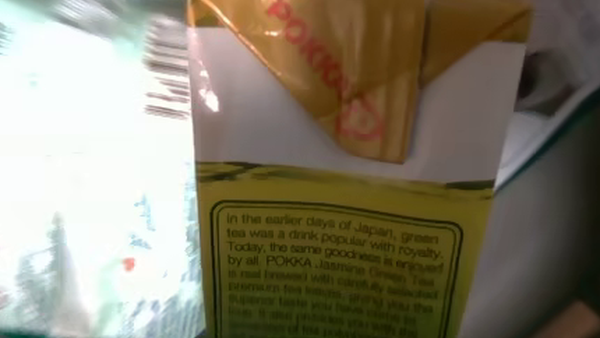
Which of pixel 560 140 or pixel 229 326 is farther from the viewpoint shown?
pixel 560 140

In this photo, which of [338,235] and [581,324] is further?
[581,324]

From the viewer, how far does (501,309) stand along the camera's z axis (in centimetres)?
16.7

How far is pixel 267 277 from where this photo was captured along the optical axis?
67 mm

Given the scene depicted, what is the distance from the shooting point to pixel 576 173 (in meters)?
0.152

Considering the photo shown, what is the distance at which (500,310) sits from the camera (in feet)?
0.548

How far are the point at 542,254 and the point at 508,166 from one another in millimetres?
38

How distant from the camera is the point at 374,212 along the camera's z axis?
2.45 inches

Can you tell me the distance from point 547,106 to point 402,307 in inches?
4.31

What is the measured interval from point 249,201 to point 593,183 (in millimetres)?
140

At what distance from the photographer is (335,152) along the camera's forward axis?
0.200ft

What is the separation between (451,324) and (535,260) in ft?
0.383

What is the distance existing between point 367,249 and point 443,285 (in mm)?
12

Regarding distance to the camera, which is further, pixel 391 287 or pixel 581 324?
pixel 581 324

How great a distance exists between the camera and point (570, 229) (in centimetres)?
15.7

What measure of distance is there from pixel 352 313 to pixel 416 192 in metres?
0.021

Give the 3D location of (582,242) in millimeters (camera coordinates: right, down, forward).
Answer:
(101, 26, 157)

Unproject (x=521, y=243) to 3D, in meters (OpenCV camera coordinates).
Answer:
(0.081, 0.027, 0.161)

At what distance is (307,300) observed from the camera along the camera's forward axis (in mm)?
67

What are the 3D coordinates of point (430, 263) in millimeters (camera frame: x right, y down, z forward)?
(18, 13, 63)

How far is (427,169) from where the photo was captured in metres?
0.060
